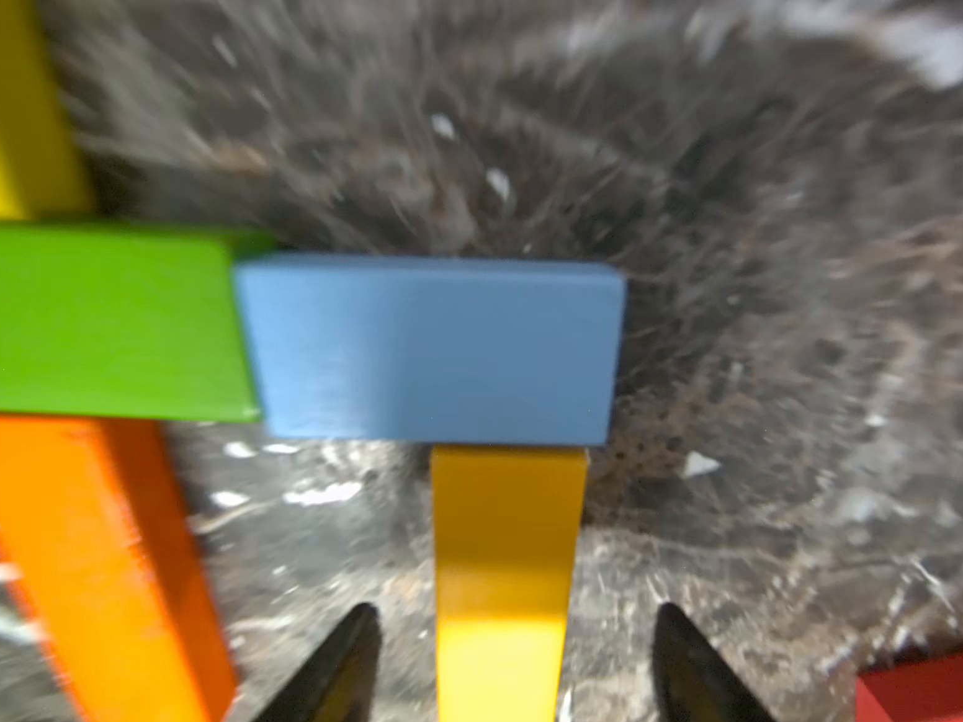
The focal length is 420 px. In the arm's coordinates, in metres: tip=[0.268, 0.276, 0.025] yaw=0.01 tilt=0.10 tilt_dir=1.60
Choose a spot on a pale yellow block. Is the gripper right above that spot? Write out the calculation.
Pale yellow block: at (507, 492)
Spot straight below the gripper: (514, 618)
Error right in the picture ≈ -0.002 m
Error up in the picture ≈ 0.034 m
Picture right, in the arm's axes = (cos(yaw), sin(yaw)) = (cos(0.01), sin(0.01)) = (1.000, 0.010)
Picture up, in the arm's axes = (-sin(yaw), cos(yaw)) = (-0.010, 1.000)
Move = error right · picture right + error up · picture up = -0.002 · (1.000, 0.010) + 0.034 · (-0.010, 1.000) = (-0.002, 0.034) m
Goal = tip + move = (0.268, 0.276) + (-0.002, 0.034) = (0.266, 0.310) m
Distance to move = √((-0.002)² + 0.034²) = 0.034 m
Lined up (within 0.02 m)? 0.034 ≥ 0.02, so no
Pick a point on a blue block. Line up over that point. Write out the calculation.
Blue block: at (420, 350)
Spot straight below the gripper: (514, 618)
Error right in the picture ≈ -0.016 m
Error up in the picture ≈ 0.061 m
Picture right, in the arm's axes = (cos(yaw), sin(yaw)) = (cos(0.01), sin(0.01)) = (1.000, 0.010)
Picture up, in the arm's axes = (-sin(yaw), cos(yaw)) = (-0.010, 1.000)
Move = error right · picture right + error up · picture up = -0.016 · (1.000, 0.010) + 0.061 · (-0.010, 1.000) = (-0.017, 0.061) m
Goal = tip + move = (0.268, 0.276) + (-0.017, 0.061) = (0.251, 0.337) m
Distance to move = √((-0.017)² + 0.061²) = 0.063 m
Lined up before moving (within 0.02 m)? 0.063 ≥ 0.02, so no
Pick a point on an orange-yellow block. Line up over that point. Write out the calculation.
Orange-yellow block: at (68, 489)
Spot straight below the gripper: (514, 618)
Error right in the picture ≈ -0.086 m
Error up in the picture ≈ 0.034 m
Picture right, in the arm's axes = (cos(yaw), sin(yaw)) = (cos(0.01), sin(0.01)) = (1.000, 0.010)
Picture up, in the arm's axes = (-sin(yaw), cos(yaw)) = (-0.010, 1.000)
Move = error right · picture right + error up · picture up = -0.086 · (1.000, 0.010) + 0.034 · (-0.010, 1.000) = (-0.086, 0.033) m
Goal = tip + move = (0.268, 0.276) + (-0.086, 0.033) = (0.182, 0.309) m
Distance to move = √((-0.086)² + 0.033²) = 0.092 m
Lined up before moving (within 0.02 m)? 0.092 ≥ 0.02, so no
